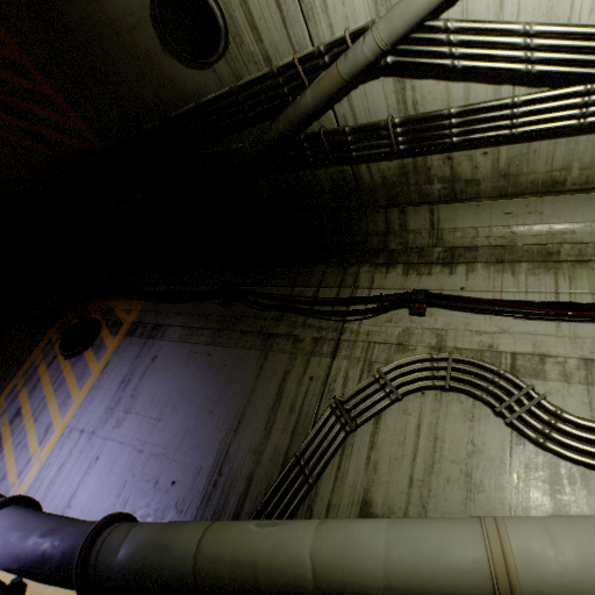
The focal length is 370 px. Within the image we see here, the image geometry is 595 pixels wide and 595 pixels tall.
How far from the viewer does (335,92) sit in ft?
13.2

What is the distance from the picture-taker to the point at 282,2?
12.3 ft

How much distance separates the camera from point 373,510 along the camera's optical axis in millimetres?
3445

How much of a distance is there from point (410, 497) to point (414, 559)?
4.43ft

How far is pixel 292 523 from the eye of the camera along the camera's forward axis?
8.65 ft

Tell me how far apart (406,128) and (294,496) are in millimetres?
4188

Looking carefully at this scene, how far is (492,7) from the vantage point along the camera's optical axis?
126 inches

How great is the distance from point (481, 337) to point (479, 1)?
3164 mm

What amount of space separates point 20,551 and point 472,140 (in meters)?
5.86

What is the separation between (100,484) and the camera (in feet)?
16.0

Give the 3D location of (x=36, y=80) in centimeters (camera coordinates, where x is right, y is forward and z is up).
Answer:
(-363, 562, 302)

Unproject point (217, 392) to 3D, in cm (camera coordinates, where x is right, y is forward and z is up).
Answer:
(-105, 505, -129)

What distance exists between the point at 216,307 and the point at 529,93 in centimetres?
487

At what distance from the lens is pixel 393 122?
4198 millimetres

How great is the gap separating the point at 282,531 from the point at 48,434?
490 cm

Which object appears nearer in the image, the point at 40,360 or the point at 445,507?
the point at 445,507

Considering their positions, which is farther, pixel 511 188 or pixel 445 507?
pixel 511 188

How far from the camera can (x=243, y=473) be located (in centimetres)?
420

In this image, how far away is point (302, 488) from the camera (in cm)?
376

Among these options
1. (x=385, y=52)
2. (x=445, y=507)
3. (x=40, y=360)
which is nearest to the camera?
(x=445, y=507)

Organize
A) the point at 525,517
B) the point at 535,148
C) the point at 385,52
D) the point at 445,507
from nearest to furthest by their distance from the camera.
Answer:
the point at 525,517 < the point at 445,507 < the point at 385,52 < the point at 535,148

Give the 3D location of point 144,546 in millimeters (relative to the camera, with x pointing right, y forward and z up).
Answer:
(-1159, 2860, -1914)
